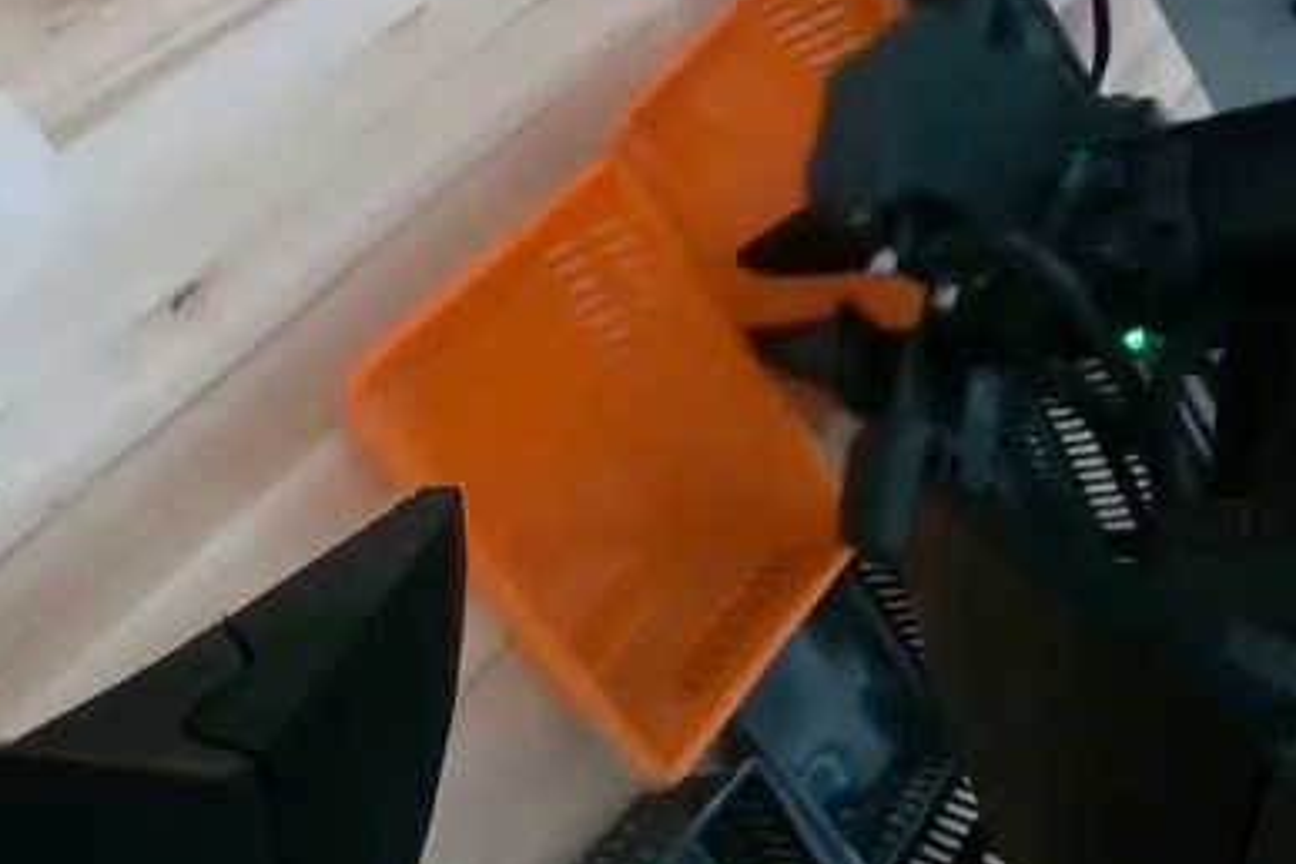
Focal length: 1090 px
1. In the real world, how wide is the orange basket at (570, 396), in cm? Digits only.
15.8
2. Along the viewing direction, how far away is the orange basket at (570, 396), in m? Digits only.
0.368
